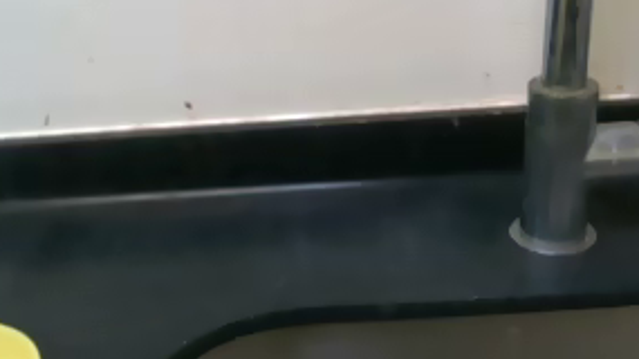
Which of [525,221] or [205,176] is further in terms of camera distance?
[205,176]

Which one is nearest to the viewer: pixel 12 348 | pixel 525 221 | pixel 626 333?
pixel 12 348

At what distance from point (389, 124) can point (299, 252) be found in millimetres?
108

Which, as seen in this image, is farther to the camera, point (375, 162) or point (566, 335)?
point (375, 162)

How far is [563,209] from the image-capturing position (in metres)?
0.40

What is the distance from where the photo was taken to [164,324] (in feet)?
1.25

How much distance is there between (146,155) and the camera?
495 millimetres

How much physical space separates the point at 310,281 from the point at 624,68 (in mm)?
257

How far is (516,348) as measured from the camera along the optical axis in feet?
1.28

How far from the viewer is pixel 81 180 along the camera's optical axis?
50.5cm

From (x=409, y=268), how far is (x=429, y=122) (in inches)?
4.42

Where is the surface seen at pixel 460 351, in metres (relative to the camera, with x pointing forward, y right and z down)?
(0.390, 0.075, 0.091)

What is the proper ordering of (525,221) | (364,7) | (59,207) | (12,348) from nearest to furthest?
(12,348) < (525,221) < (364,7) < (59,207)

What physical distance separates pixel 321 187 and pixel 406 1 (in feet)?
0.44

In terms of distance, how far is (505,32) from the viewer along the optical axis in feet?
1.53

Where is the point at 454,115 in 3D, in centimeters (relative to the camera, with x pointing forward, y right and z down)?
(47.6, 8.7, -4.1)

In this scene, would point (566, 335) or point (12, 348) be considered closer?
point (12, 348)

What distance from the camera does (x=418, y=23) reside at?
18.40 inches

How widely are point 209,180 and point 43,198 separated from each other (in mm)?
118

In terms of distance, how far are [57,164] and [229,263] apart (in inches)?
6.23

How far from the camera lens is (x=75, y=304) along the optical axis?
1.331 ft

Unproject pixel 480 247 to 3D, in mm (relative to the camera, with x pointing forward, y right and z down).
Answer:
(418, 92, 39)

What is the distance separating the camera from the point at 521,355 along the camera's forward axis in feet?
1.28
